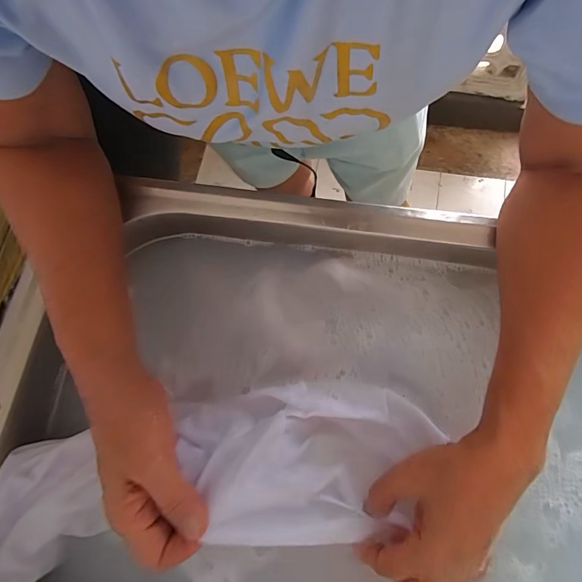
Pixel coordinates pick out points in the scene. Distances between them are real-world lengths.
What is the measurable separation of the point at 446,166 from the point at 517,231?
1.03 metres

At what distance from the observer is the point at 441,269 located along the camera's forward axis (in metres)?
0.34

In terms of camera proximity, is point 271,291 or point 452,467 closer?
point 452,467

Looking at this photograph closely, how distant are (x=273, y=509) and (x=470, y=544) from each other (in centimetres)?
13.2

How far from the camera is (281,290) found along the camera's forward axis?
1.195 feet

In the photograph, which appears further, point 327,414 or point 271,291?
point 271,291

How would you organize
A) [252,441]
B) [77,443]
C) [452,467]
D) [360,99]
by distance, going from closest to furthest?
[360,99]
[452,467]
[252,441]
[77,443]

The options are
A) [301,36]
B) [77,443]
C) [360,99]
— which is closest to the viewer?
[301,36]

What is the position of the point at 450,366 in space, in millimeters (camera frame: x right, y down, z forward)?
(137, 63, 323)

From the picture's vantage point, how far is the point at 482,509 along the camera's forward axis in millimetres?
245

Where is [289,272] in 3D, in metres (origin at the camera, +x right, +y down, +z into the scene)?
(0.000, -0.020, 0.366)

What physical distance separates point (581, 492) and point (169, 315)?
0.37 meters

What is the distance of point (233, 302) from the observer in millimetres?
370

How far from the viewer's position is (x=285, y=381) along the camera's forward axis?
0.34 m

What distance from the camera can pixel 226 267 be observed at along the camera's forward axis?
0.38 meters

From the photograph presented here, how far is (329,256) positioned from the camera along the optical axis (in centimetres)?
35.7

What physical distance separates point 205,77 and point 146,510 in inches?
10.42

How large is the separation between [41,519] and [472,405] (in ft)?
1.11

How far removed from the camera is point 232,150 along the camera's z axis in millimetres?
569

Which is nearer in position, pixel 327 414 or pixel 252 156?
pixel 327 414

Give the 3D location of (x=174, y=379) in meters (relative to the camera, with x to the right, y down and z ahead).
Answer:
(-0.099, 0.075, 0.348)

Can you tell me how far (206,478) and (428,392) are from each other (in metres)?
0.18

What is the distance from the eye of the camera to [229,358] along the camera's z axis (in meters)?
0.35
